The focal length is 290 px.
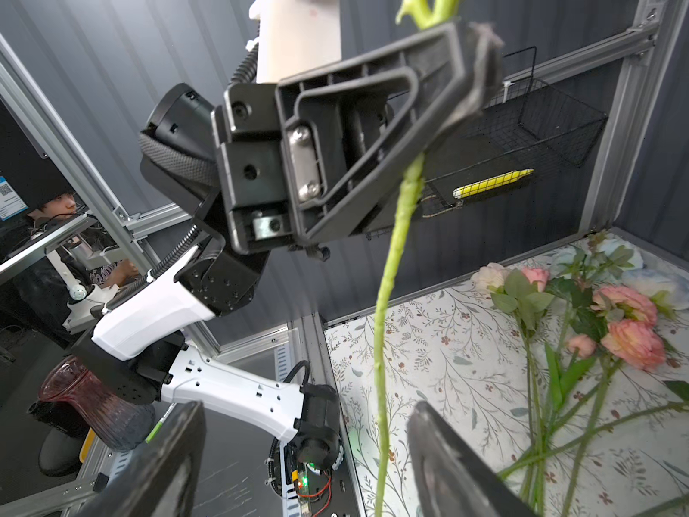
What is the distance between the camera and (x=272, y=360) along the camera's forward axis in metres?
0.683

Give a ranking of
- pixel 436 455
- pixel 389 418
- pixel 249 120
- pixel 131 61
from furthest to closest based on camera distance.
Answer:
pixel 389 418, pixel 131 61, pixel 249 120, pixel 436 455

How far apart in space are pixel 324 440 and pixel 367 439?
142mm

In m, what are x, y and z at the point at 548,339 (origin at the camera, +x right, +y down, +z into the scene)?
(0.370, 0.139, 0.595)

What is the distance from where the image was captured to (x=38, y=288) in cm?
92.0

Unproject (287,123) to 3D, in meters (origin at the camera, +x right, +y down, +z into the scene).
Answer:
(-0.024, -0.052, 0.117)

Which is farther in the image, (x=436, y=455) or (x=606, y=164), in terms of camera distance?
(x=606, y=164)

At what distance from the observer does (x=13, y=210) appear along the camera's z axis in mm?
472

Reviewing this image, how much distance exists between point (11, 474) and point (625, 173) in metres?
2.866

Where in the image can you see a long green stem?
(383, 313)

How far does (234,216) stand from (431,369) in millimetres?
558

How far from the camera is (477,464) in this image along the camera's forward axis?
0.234 feet

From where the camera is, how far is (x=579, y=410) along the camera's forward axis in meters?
0.503

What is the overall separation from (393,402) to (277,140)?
0.536 metres

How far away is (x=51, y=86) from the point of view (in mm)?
376

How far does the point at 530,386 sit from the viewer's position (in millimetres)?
540

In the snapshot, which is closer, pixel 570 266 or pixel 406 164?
pixel 406 164

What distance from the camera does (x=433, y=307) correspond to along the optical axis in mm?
700
